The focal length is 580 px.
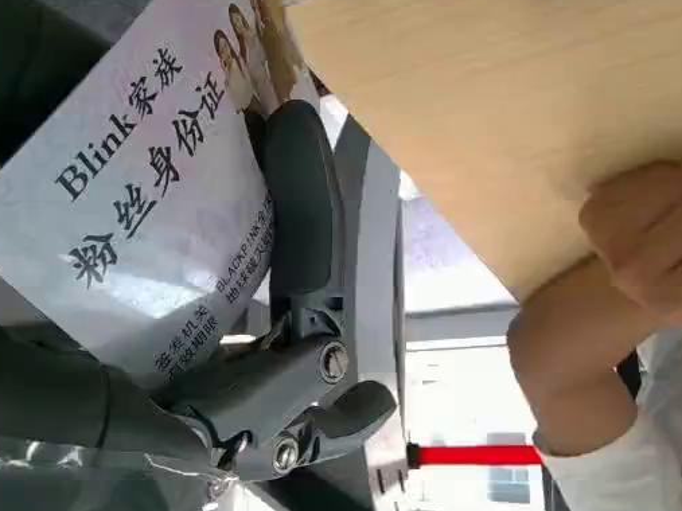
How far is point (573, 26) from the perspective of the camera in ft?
0.736

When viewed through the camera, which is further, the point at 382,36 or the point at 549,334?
the point at 549,334

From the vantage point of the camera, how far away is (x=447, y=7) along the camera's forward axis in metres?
0.212

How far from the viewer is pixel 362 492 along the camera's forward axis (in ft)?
3.854

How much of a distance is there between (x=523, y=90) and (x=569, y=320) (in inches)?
11.11

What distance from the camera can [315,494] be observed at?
116.4 cm

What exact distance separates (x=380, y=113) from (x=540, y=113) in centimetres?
7.5

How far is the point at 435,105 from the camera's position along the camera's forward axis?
0.878 feet

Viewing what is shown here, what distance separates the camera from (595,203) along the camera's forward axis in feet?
1.102

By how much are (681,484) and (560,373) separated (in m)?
0.259

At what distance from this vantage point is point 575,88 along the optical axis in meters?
0.260

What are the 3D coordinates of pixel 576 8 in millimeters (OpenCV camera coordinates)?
(84, -89, 215)

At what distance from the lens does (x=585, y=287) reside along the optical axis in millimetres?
478

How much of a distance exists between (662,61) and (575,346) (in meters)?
0.300

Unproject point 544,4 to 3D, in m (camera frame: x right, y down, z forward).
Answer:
(0.072, -0.090, 0.213)
